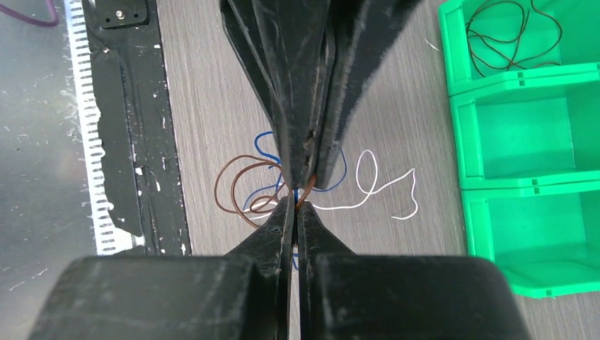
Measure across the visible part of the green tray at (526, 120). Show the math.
Real size ≈ 12.0 cm
Edges: (524, 79), (536, 185)
Size in pixels = √((536 − 524)² + (185 − 79)²) = 107 px
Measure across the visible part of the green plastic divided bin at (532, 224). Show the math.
Real size ≈ 12.2 cm
Edges: (531, 187), (539, 298)
Size in pixels = √((539 − 531)² + (298 − 187)²) = 111 px
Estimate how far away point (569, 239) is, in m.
0.410
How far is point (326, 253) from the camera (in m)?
0.083
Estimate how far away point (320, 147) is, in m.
0.118
